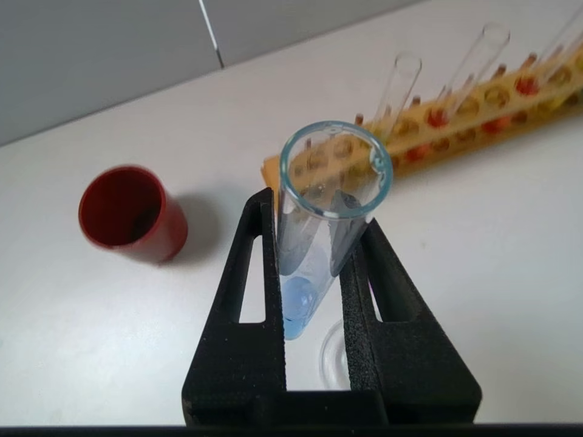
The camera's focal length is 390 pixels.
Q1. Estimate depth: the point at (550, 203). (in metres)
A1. It's 0.419 m away.

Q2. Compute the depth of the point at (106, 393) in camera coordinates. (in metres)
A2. 0.381 m, roughly.

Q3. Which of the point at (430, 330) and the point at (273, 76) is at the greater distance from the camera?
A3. the point at (273, 76)

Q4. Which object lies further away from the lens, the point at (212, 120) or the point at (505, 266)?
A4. The point at (212, 120) lies farther out.

